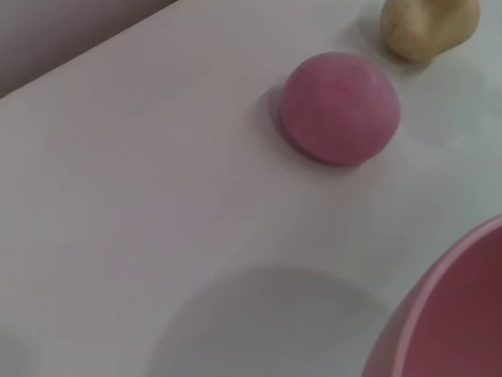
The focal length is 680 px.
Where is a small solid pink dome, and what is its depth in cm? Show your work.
Position in the image: (339, 103)
Opposite edges: (298, 67), (381, 150)
Size in pixels = √((381 − 298)² + (150 − 67)²) = 117 px
True size ≈ 6.4 cm
Depth = focal length × true size ÷ size in pixels = 680 × 6.4 ÷ 117 = 37.2 cm
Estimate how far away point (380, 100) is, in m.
0.362
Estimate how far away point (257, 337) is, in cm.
30.5
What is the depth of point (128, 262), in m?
0.316
